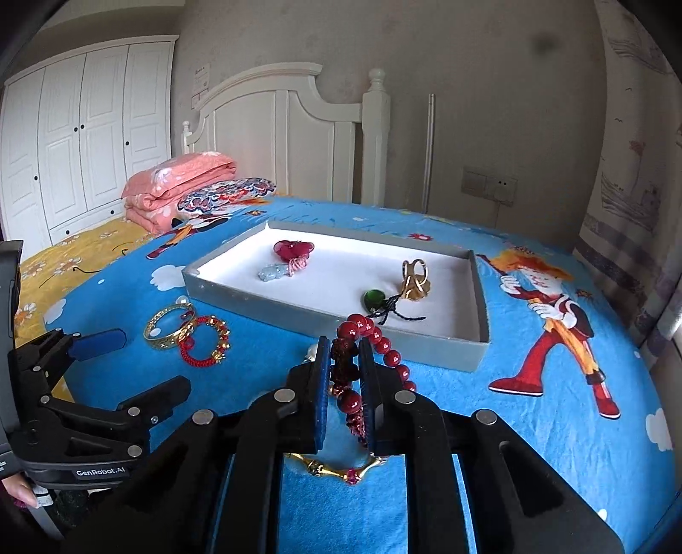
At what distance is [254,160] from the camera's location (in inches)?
44.89

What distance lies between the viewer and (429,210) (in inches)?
32.97

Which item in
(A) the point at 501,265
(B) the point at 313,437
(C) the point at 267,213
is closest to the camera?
(B) the point at 313,437

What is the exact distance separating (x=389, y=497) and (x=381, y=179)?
0.890 meters

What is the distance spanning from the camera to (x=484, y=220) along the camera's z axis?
742 mm

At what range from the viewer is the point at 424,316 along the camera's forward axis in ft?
0.765

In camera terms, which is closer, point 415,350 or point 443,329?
point 415,350

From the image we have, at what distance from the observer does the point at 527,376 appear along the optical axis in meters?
0.169

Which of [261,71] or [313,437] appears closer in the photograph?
[313,437]

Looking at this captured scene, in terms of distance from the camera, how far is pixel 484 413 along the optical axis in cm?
6.6

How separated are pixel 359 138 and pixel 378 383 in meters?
0.926

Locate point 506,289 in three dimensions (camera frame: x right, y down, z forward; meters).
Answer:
(0.205, 0.010, 0.286)

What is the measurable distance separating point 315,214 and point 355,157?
497 millimetres

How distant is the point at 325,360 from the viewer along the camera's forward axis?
10.2 centimetres

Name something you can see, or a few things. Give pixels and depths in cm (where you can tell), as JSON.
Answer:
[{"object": "red bead bracelet", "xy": [365, 329]}, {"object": "grey tray", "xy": [264, 301], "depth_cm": 21.1}]

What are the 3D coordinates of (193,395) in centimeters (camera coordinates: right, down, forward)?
(-10.9, 8.3, 15.6)

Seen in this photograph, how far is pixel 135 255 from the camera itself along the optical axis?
0.361 m

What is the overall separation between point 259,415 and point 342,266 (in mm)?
254
